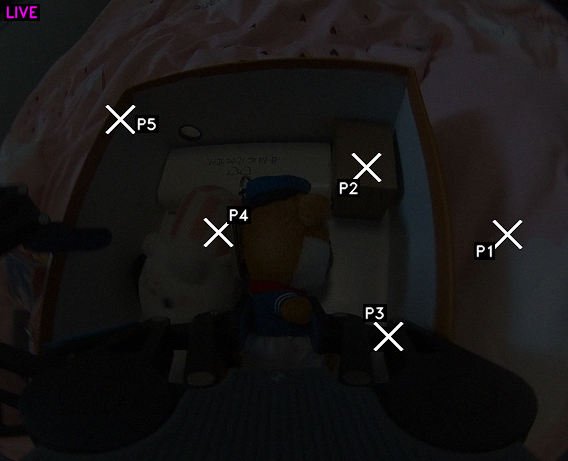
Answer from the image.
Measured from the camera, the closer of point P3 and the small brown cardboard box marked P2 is point P3.
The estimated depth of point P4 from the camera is 17.1 centimeters.
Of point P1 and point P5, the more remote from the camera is point P5.
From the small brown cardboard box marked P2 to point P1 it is 10.4 centimeters.
